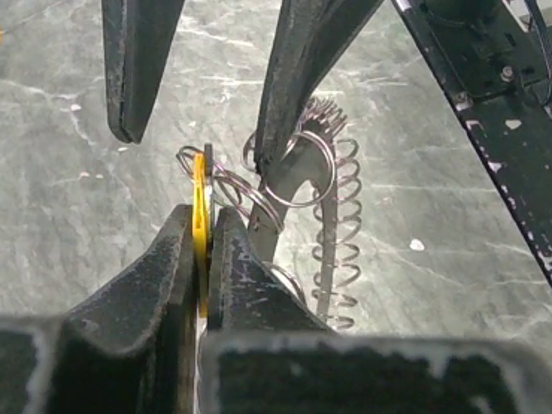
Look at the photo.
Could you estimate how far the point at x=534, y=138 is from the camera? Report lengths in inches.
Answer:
About 18.2 in
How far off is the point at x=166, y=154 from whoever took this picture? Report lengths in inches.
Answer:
About 19.9 in
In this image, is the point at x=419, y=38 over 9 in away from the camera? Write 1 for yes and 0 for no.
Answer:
1
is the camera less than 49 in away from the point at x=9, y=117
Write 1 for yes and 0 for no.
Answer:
1
